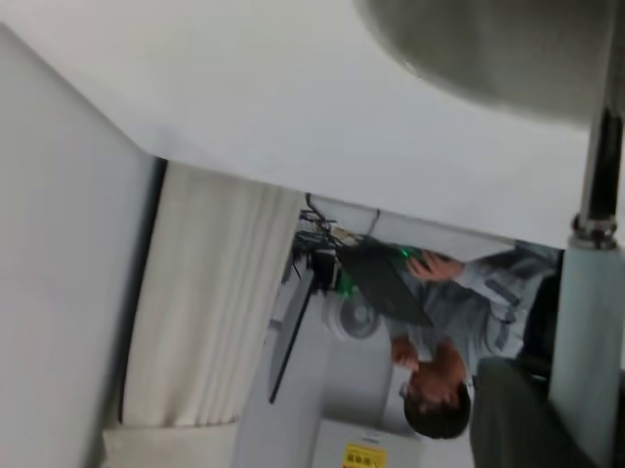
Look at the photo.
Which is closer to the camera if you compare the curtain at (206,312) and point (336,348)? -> the curtain at (206,312)
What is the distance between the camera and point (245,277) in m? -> 0.82 m
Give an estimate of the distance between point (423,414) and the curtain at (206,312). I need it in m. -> 1.57 m
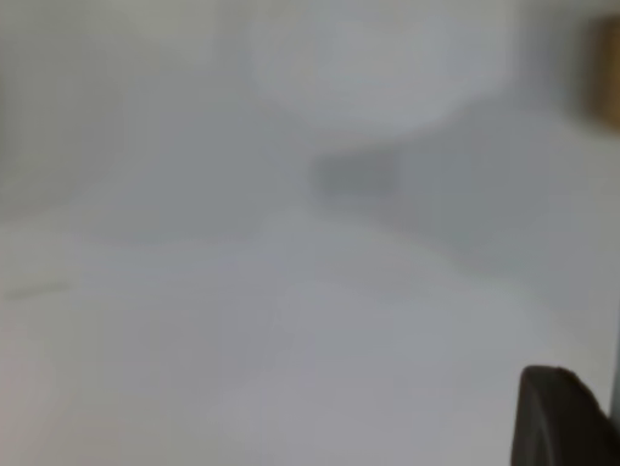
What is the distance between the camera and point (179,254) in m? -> 0.26 m
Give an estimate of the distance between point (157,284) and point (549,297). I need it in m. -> 0.14 m
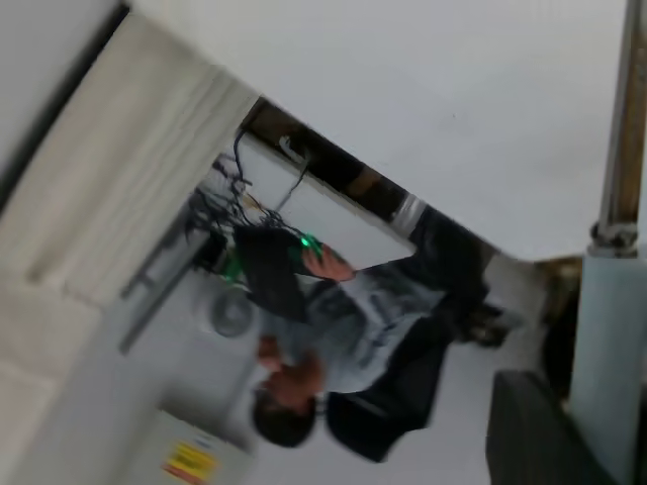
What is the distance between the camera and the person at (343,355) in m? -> 2.16 m
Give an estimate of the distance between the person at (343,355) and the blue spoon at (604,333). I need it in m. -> 2.08 m
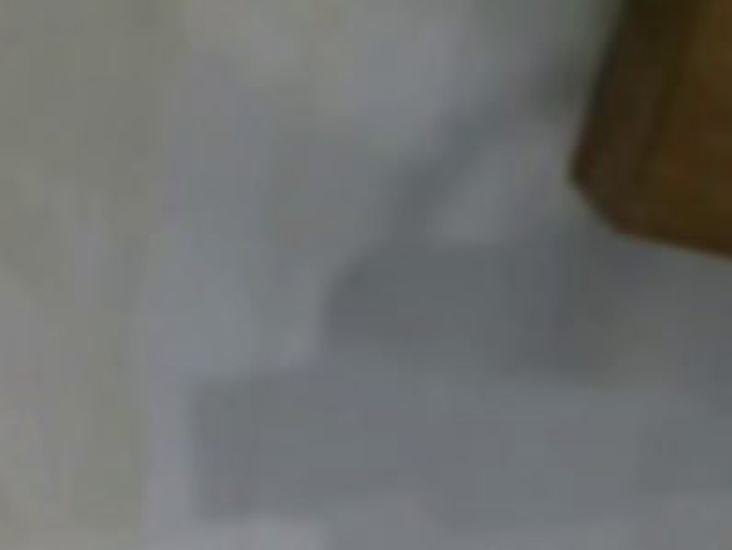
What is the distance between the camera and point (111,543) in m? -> 0.17 m
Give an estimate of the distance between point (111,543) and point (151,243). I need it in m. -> 0.05 m
